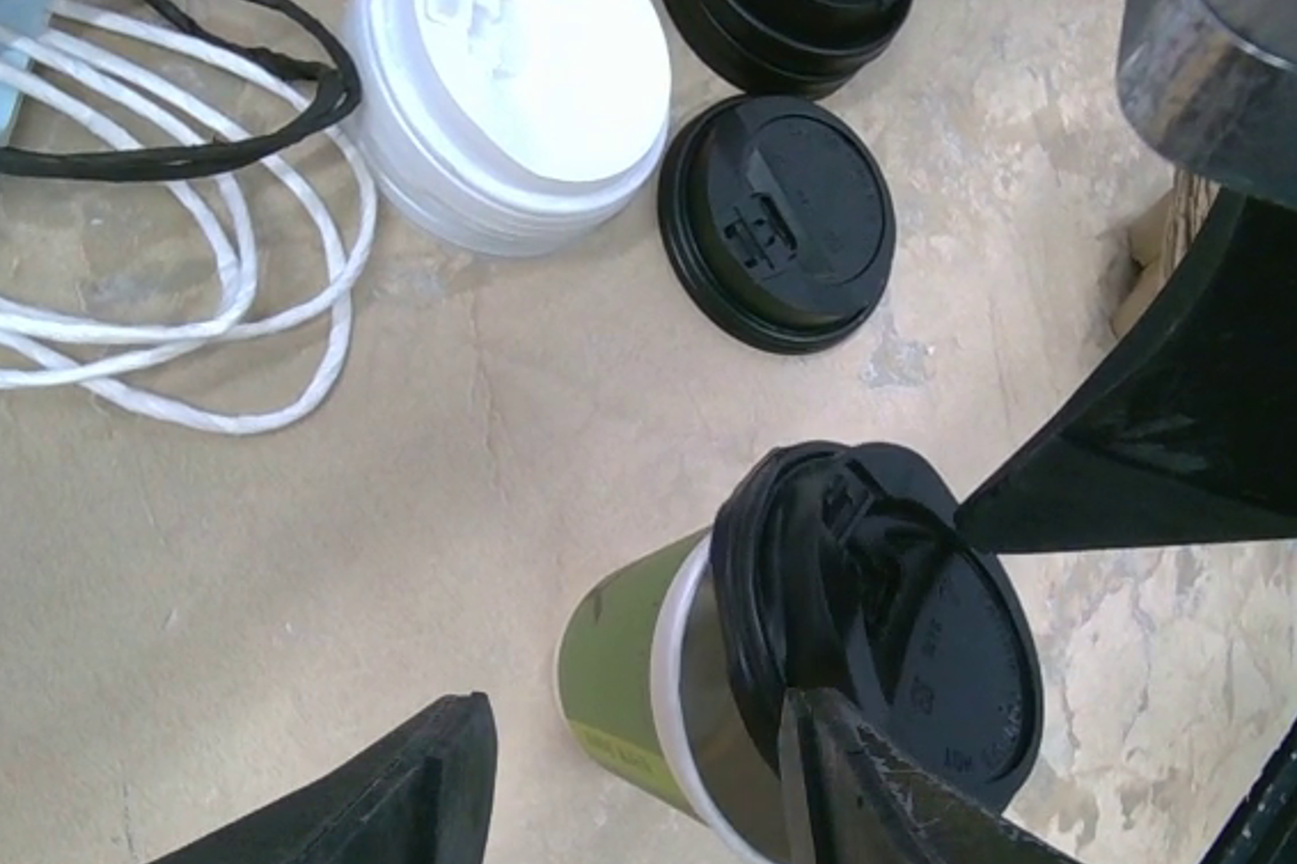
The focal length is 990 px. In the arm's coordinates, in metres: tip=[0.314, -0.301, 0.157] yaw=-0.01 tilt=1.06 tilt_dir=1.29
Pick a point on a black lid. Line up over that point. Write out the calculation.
Black lid: at (775, 205)
Spot straight below the gripper: (440, 712)
Error right in the image ≈ 0.098 m
Error up in the image ≈ 0.168 m
Image right, in the arm's axes = (cos(yaw), sin(yaw)) = (cos(-0.01), sin(-0.01)) = (1.000, -0.010)
Image up, in the arm's axes = (-sin(yaw), cos(yaw)) = (0.010, 1.000)
Move = error right * image right + error up * image up = 0.098 * (1.000, -0.010) + 0.168 * (0.010, 1.000) = (0.100, 0.167) m
New position = tip + move = (0.314, -0.301) + (0.100, 0.167) = (0.414, -0.134) m
Length of the move = sqrt(0.100^2 + 0.167^2) = 0.195 m
Lined up to begin with (within 0.02 m)? 0.195 >= 0.02, so no
